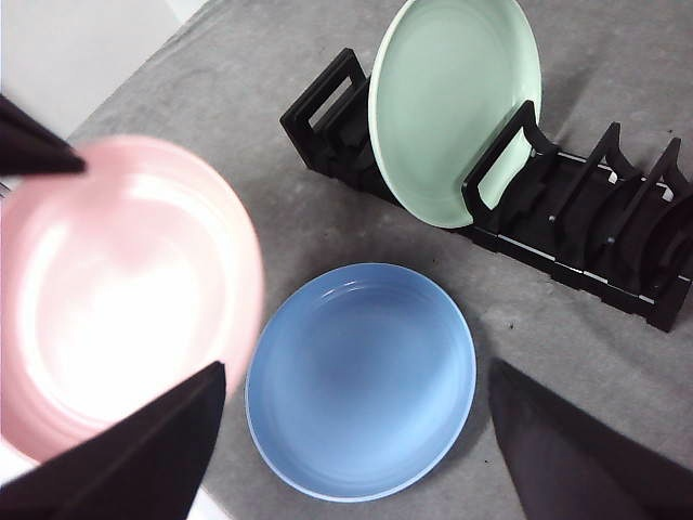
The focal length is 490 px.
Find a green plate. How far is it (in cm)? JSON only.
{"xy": [456, 67], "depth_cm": 41.3}
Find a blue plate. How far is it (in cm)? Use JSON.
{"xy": [362, 376], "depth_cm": 41.5}
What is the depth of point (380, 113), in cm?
36.2
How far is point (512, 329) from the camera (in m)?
0.403
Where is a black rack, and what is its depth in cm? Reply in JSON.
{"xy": [617, 260], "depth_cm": 35.5}
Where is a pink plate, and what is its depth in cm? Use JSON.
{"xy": [133, 262], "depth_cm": 31.9}
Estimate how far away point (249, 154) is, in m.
0.635
